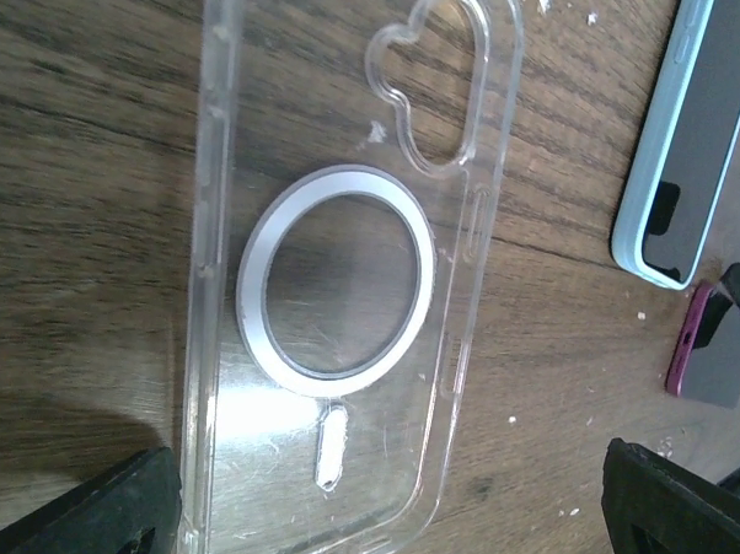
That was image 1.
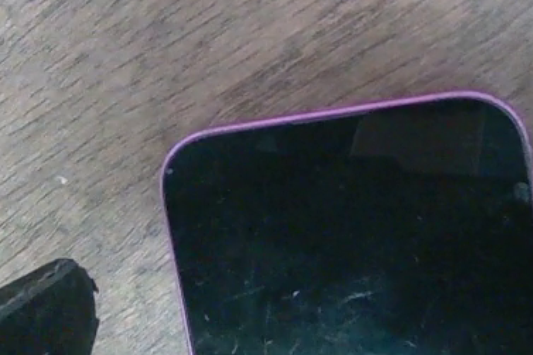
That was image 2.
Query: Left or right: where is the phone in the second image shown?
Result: Right
